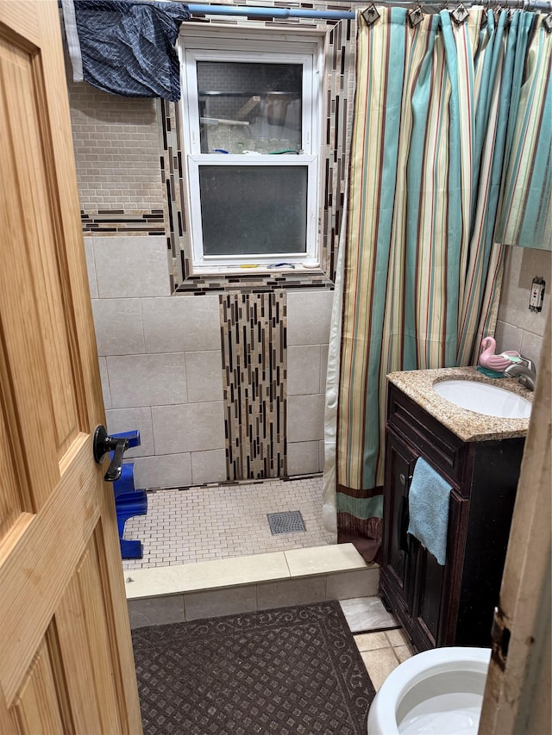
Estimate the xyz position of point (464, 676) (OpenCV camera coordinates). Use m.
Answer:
(0.45, 0.74, 1.23)

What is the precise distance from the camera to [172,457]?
8.37 ft

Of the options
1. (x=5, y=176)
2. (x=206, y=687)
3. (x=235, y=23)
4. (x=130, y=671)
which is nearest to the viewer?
(x=5, y=176)

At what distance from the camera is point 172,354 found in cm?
241

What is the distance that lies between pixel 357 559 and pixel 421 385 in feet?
2.56

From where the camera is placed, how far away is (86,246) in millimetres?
2205

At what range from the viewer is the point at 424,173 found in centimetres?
180

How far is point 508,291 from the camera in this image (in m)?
1.95

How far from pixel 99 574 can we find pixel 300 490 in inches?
64.4

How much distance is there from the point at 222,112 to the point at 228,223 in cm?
47

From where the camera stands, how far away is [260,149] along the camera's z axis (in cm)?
233

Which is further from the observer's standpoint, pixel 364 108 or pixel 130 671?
pixel 364 108

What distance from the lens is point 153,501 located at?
2488 mm

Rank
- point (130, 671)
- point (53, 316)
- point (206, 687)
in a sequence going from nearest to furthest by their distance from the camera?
point (53, 316), point (130, 671), point (206, 687)

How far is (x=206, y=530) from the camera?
228 cm

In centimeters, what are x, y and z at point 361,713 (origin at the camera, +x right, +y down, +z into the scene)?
(26, 105, 157)

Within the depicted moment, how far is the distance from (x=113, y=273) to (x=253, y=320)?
0.65 metres

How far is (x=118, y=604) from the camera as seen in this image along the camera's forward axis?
113 centimetres

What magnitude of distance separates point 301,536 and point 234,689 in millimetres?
708

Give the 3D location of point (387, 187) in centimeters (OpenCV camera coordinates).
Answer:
(39, -63, 181)

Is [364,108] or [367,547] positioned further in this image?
[367,547]

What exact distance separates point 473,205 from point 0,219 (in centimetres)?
163

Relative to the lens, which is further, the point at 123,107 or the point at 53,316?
the point at 123,107
